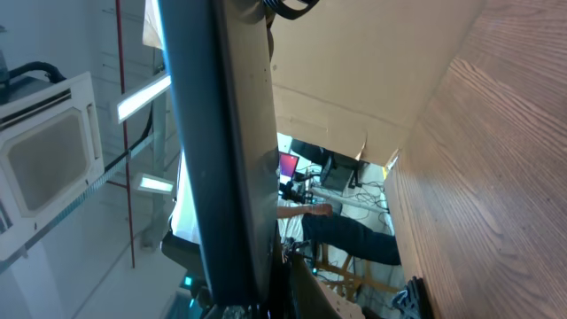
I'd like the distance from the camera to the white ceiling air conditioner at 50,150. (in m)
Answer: 2.358
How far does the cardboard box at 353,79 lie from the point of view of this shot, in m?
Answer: 0.829
